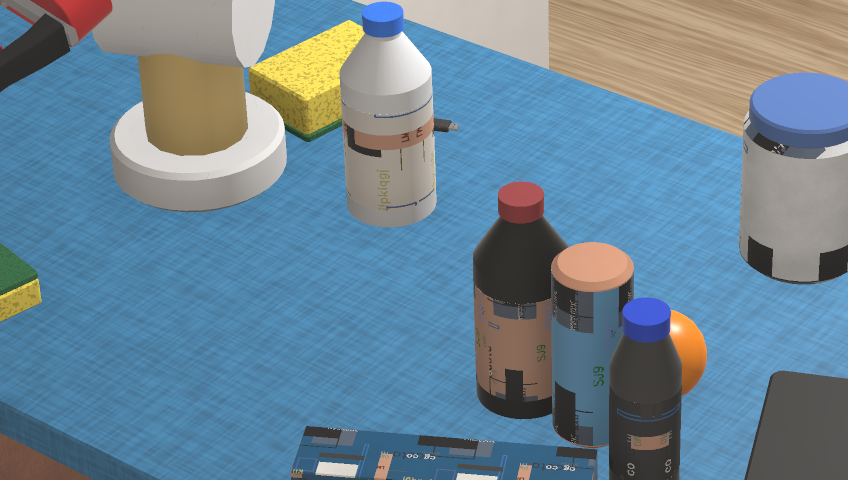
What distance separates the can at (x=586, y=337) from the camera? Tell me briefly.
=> Looks like 6 ft.
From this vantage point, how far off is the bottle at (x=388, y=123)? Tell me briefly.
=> 6 ft from the camera.
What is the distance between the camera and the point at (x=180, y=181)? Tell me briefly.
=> About 7 ft.
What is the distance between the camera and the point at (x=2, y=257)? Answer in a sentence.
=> The depth is 6 ft.
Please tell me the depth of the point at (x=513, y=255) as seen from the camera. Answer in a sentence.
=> The camera is 6 ft from the point at (x=513, y=255).
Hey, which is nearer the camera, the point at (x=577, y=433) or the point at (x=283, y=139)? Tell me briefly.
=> Going with the point at (x=577, y=433).
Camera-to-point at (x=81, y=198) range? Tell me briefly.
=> Close to 7 ft.
